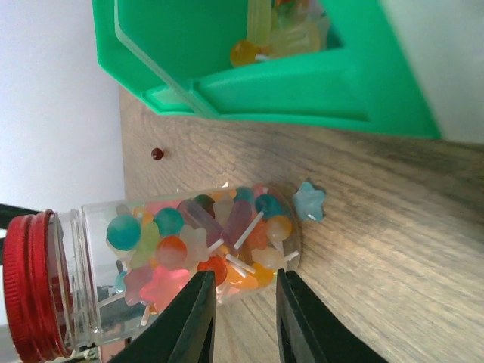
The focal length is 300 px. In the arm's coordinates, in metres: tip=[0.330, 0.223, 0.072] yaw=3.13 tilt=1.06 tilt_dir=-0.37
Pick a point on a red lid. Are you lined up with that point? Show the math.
Red lid: pixel (38, 338)
Going straight down, the gripper lands at: (368, 252)
Offset right in the picture ~ -0.042 m
Offset up in the picture ~ -0.022 m
Picture right, in the arm's axes = (cos(yaw), sin(yaw)) = (cos(3.13), sin(3.13)) = (-1.000, 0.012)
Picture up, in the arm's axes = (-sin(yaw), cos(yaw)) = (-0.012, -1.000)
Move = offset right * picture right + offset up * picture up = -0.042 * (-1.000, 0.012) + (-0.022) * (-0.012, -1.000) = (0.042, 0.021) m
New position = tip + move = (0.330, 0.223) + (0.042, 0.021) = (0.372, 0.244) m
Length of the move = sqrt(0.042**2 + 0.021**2) = 0.047 m
Lined up (within 0.02 m)? 0.047 >= 0.02, so no
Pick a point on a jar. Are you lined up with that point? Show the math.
Jar: pixel (93, 271)
Going straight down, the gripper lands at: (368, 252)
Offset right in the picture ~ -0.047 m
Offset up in the picture ~ -0.004 m
Picture right, in the arm's axes = (cos(yaw), sin(yaw)) = (cos(3.13), sin(3.13)) = (-1.000, 0.012)
Picture up, in the arm's axes = (-sin(yaw), cos(yaw)) = (-0.012, -1.000)
Move = offset right * picture right + offset up * picture up = -0.047 * (-1.000, 0.012) + (-0.004) * (-0.012, -1.000) = (0.047, 0.003) m
New position = tip + move = (0.330, 0.223) + (0.047, 0.003) = (0.377, 0.226) m
Length of the move = sqrt(0.047**2 + 0.003**2) = 0.047 m
Lined up (within 0.02 m)? 0.047 >= 0.02, so no
